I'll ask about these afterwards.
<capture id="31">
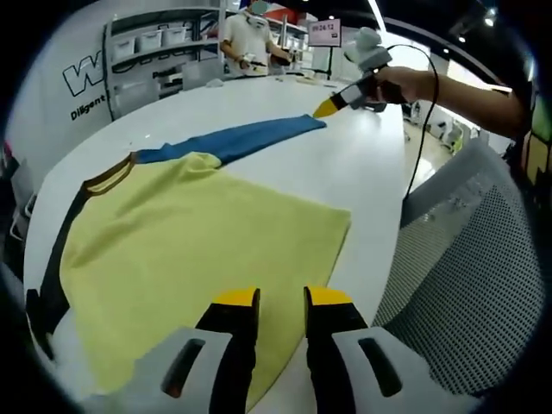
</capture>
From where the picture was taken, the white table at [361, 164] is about 30 cm away.
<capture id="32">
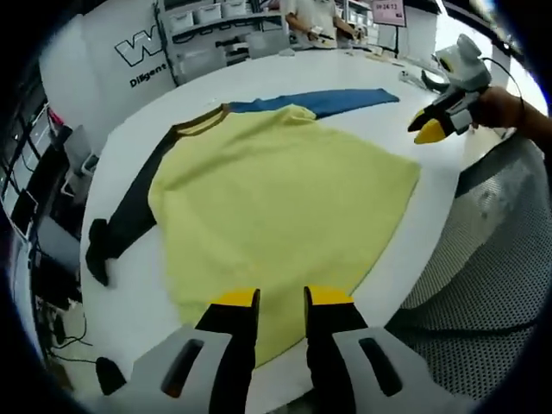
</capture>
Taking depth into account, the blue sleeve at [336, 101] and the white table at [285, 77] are 28 cm apart.
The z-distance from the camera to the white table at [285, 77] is 50 cm.
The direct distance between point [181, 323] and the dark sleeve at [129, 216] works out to 19 cm.
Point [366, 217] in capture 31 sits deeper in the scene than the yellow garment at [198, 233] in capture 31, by 3 cm.
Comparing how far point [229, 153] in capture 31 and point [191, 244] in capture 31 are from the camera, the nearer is point [191, 244] in capture 31.
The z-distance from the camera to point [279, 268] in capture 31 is 16 cm.
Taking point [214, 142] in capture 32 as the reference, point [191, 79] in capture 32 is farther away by 112 cm.
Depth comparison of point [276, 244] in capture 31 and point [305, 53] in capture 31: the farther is point [305, 53] in capture 31.
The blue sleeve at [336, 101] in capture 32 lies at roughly 34 cm from the camera.
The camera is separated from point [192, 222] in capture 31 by 19 cm.
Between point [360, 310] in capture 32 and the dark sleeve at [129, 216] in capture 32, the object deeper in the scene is the dark sleeve at [129, 216] in capture 32.
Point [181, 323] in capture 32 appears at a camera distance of 13 cm.
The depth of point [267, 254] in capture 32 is 17 cm.
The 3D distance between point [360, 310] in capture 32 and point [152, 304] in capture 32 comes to 21 cm.
